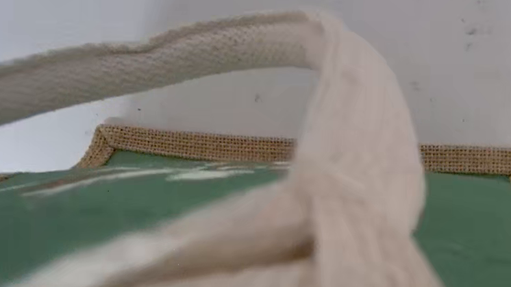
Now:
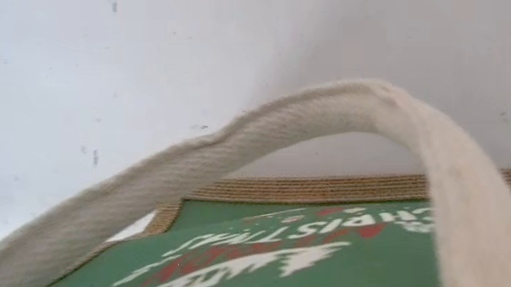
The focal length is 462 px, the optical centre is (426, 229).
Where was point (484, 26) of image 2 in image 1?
out of view
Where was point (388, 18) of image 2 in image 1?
out of view
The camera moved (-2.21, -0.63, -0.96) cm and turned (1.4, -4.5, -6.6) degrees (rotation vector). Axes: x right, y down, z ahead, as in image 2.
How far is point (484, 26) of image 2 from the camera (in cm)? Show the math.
Same point in image 1: out of view, so can't triangulate
Depth ≈ 25.9 cm
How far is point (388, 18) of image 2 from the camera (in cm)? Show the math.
Same point in image 1: out of view, so can't triangulate
Depth ≈ 26.9 cm
